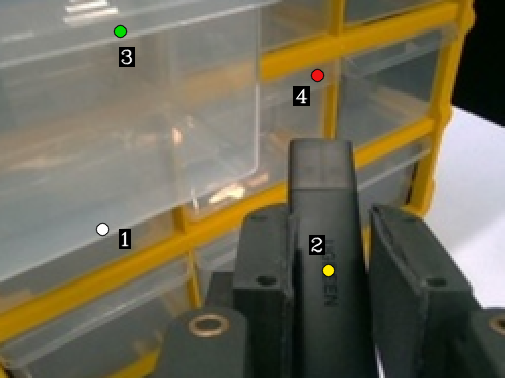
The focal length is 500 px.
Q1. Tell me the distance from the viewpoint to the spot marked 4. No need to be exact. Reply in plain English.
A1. It's roughly 31cm from the lens.

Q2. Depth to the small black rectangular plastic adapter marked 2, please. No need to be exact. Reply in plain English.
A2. Roughly 10cm from the viewpoint.

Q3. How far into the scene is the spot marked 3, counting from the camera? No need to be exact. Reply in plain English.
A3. The spot marked 3 sits about 12cm away.

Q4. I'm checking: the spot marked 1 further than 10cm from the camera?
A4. yes

